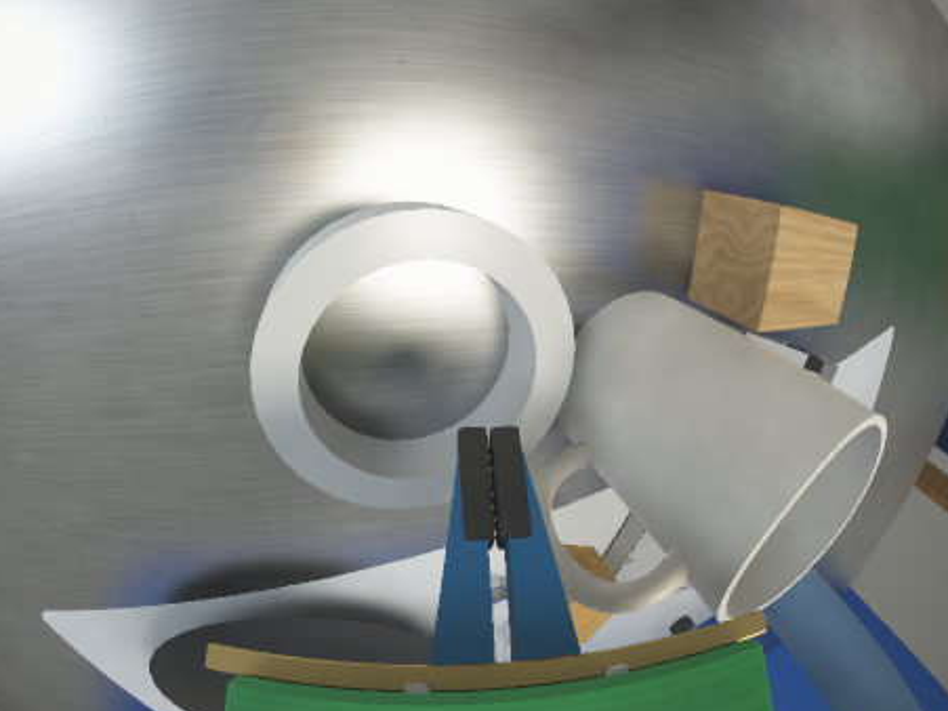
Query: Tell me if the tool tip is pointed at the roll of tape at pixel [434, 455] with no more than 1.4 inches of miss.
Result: No
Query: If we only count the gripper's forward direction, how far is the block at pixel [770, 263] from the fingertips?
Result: About 1.9 inches
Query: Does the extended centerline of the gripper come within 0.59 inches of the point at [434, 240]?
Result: No
